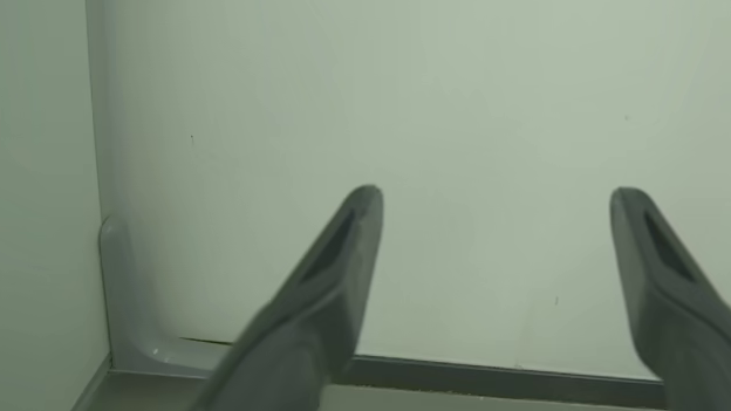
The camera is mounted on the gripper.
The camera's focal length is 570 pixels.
The depth of the spot at pixel [241, 200] is 682 millimeters.
The spot at pixel [592, 67] is at a depth of 555 millimeters.
The spot at pixel [528, 201] lies at roughly 642 millimeters from the camera.
The depth of the spot at pixel [82, 375] is 683 millimeters.
In camera coordinates, the spot at pixel [497, 249] has a depth of 679 millimeters.
Judging by eye, the spot at pixel [172, 144] is 656 millimeters from the camera.
The real-world distance between the spot at pixel [241, 200] and the spot at pixel [592, 67] is approximately 418 millimeters.
